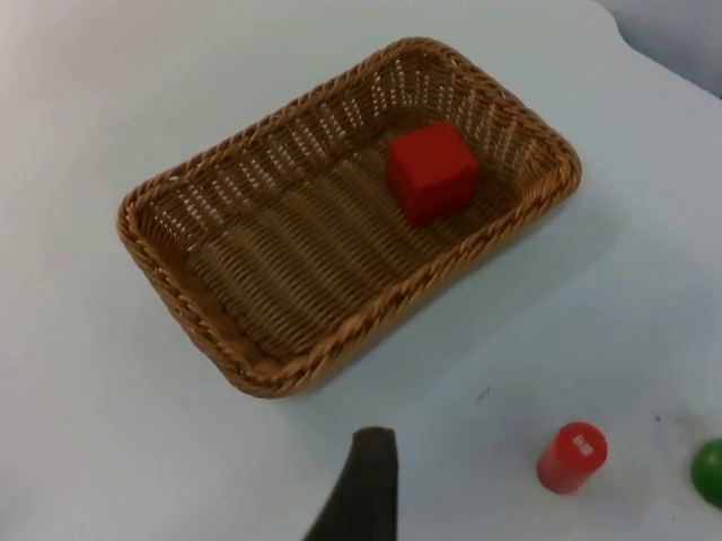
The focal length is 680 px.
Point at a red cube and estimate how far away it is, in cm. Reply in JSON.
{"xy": [432, 169], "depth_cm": 49.5}
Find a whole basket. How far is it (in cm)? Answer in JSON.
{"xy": [274, 242], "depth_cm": 53.3}
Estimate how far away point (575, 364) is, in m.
0.49
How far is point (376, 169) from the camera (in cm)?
56.8
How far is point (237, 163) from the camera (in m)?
0.52
